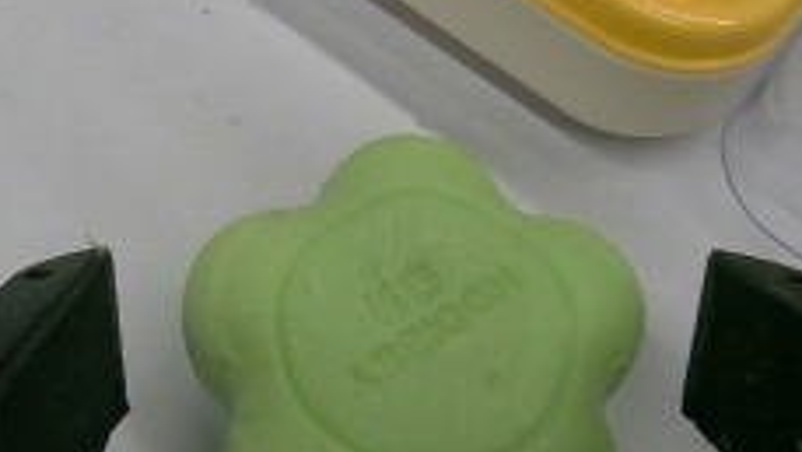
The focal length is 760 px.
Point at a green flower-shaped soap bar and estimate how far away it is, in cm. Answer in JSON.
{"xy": [415, 320], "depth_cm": 9.7}
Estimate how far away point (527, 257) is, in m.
0.102
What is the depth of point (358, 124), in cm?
15.3
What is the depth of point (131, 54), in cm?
15.9
